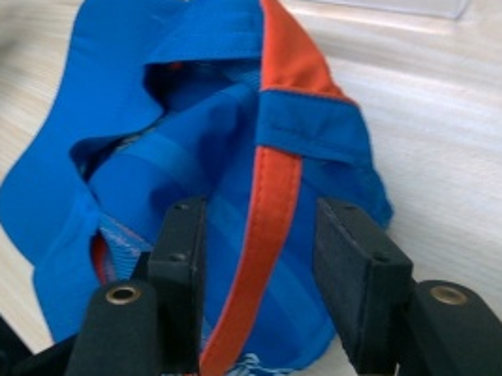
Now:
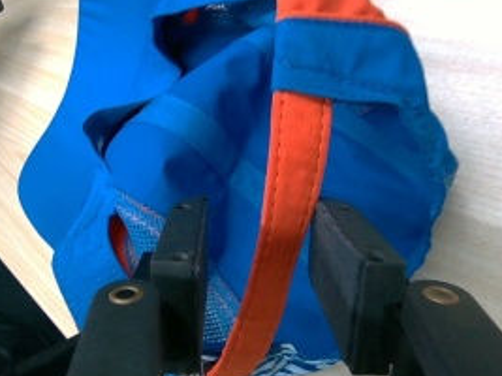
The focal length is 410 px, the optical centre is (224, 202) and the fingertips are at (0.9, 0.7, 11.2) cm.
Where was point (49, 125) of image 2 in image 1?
[29, 146]
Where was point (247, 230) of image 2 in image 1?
[218, 256]
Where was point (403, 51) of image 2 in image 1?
[355, 122]
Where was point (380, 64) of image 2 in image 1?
[339, 131]
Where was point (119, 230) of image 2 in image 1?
[100, 250]
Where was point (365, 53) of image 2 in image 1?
[328, 121]
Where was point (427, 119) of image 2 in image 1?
[372, 176]
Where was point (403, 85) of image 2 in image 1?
[355, 149]
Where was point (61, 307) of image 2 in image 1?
[30, 323]
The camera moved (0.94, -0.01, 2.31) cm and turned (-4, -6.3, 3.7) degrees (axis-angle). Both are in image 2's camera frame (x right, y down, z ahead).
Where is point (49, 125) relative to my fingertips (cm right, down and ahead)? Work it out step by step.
Same point in image 1: (29, 146)
Lens distortion: small
Corrected for the turn = (29, 146) rotated by (4, 6.3, -3.7) degrees = (76, 131)
Parallax in x = 76 - 49 = 27 px
Pixels from centre = 76 - 224 = -148 px
Depth = (focal length * move right - pixels from centre * move ahead) / parallax = (410 * 0.94 - (-148) * 2.31) / 27 = (385.4 - (-341.88)) / 27 = 727.28 / 27 = 26.9 cm
Right of the camera = (x - centre x) * depth / focal length = (49 - 224) * 26.9 / 410 = -11.5 cm
Down from the camera = (y - centre y) * depth / focal length = (125 - 202) * 26.9 / 410 = -5.1 cm
From the fingertips = (right, down, depth) - fingertips = (-11.5, -5.1, 26.9) - (0.9, 0.7, 11.2) = (-12.4, -5.8, 15.7) cm
Between the fingers? no
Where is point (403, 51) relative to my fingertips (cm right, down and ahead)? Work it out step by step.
Same point in image 1: (355, 122)
Lens distortion: small
Corrected for the turn = (355, 122) rotated by (4, 6.3, -3.7) degrees = (403, 77)
Parallax in y = 77 - 51 = 26 px
Pixels from centre = 77 - 202 = -125 px
Depth = (focal length * move down - pixels from centre * move ahead) / parallax = (410 * (-0.01) - (-125) * 2.31) / 26 = (-4.1 - (-288.75)) / 26 = 284.65 / 26 = 10.9 cm
Right of the camera = (x - centre x) * depth / focal length = (403 - 224) * 10.9 / 410 = 4.8 cm
Down from the camera = (y - centre y) * depth / focal length = (51 - 202) * 10.9 / 410 = -4.0 cm
From the fingertips = (right, down, depth) - fingertips = (4.8, -4.0, 10.9) - (0.9, 0.7, 11.2) = (3.9, -4.7, -0.3) cm
Between the fingers? no
